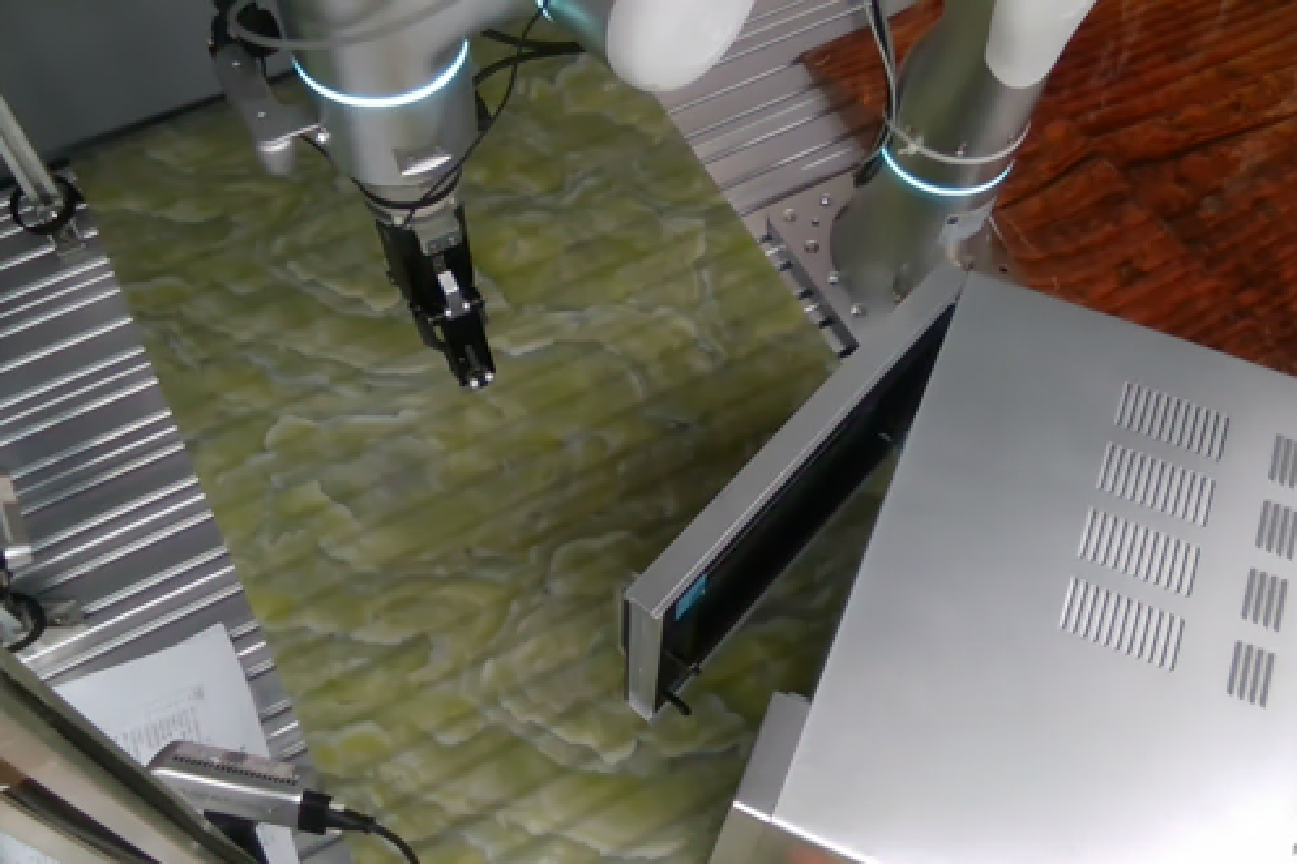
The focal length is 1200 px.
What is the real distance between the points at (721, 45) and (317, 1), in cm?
21.5
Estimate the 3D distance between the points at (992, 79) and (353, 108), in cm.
52.8
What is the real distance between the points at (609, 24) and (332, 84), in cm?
16.5
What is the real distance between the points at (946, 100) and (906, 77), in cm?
5.0
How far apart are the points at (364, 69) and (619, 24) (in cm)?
14.6
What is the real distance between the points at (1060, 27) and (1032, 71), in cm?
4.4
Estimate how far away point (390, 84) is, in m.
0.669
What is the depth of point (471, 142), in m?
0.754
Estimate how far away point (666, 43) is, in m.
0.626
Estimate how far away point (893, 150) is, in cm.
108.5
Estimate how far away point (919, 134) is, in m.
1.042
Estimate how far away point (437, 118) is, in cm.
70.7
